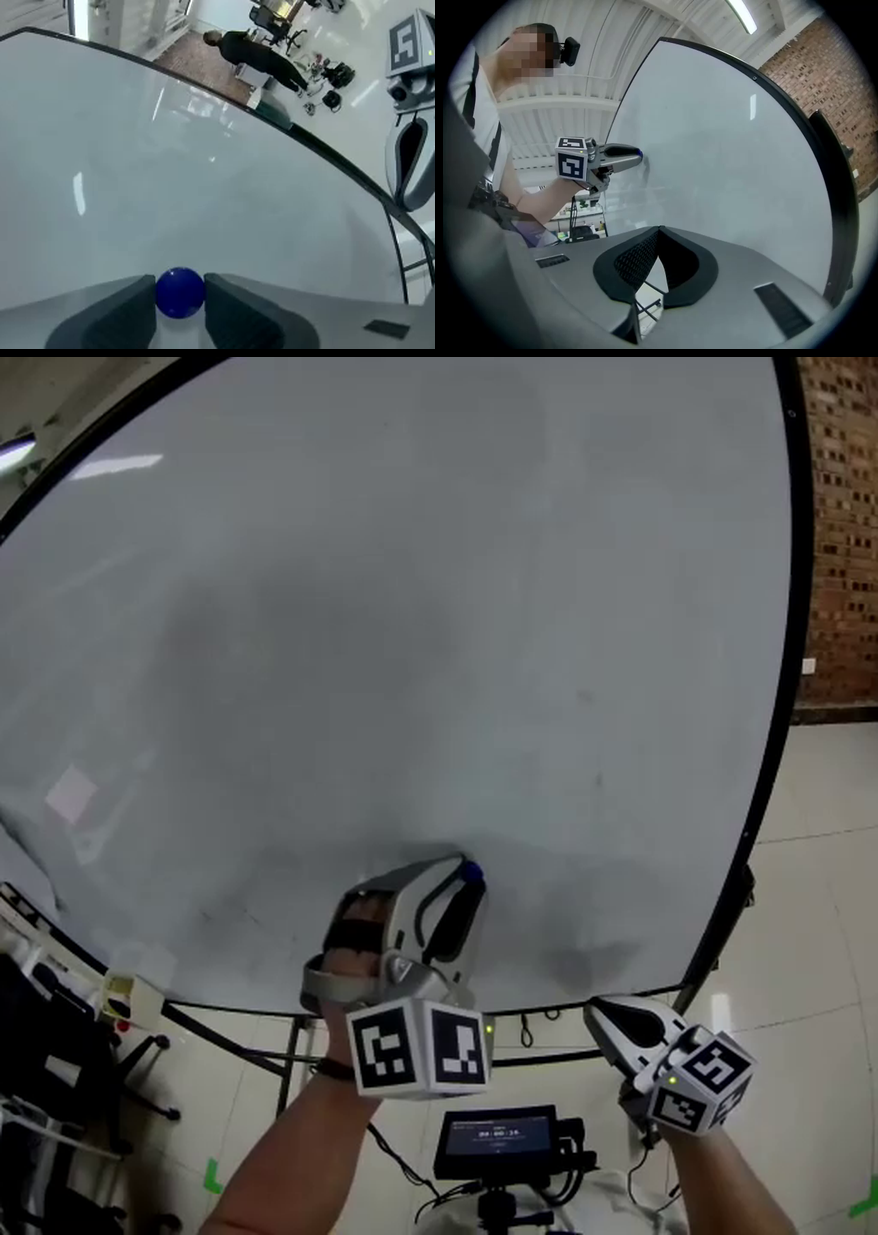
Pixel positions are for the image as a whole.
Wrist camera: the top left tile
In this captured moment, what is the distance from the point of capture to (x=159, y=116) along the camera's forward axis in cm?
22.4

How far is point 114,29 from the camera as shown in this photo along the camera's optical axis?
2334mm

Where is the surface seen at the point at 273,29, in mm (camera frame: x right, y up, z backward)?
(1529, 3545, -4080)

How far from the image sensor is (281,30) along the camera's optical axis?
410.0cm

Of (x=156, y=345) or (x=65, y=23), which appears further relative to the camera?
(x=65, y=23)

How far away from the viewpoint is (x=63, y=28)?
127.4 centimetres

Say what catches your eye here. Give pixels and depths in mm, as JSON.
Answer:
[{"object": "magnet", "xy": [181, 293], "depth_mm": 94}]

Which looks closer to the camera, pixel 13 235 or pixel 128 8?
pixel 13 235

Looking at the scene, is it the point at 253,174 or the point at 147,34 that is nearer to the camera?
the point at 253,174

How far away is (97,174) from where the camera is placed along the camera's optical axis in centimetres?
14.6

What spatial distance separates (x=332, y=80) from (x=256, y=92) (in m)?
1.64

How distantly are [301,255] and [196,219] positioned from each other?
12.9 cm

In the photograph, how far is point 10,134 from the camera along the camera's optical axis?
11.8cm

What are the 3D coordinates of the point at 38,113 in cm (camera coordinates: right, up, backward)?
(-19.3, 7.0, -14.6)

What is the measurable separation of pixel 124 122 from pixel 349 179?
0.43m

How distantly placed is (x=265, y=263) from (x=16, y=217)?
0.723 feet

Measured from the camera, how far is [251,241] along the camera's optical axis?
0.18m

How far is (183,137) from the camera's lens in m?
0.22
